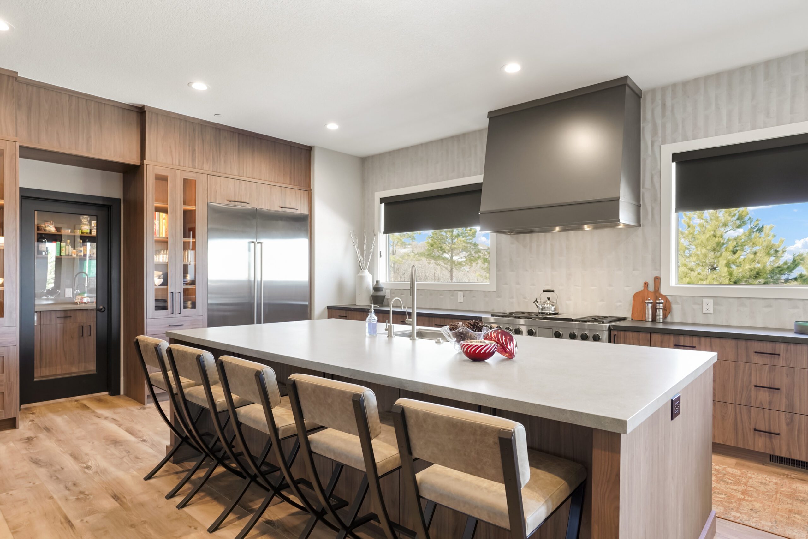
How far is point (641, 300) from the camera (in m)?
3.879
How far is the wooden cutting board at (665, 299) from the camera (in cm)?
378.3
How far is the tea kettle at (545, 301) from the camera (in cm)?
441.4
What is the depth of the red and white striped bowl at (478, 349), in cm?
199.4
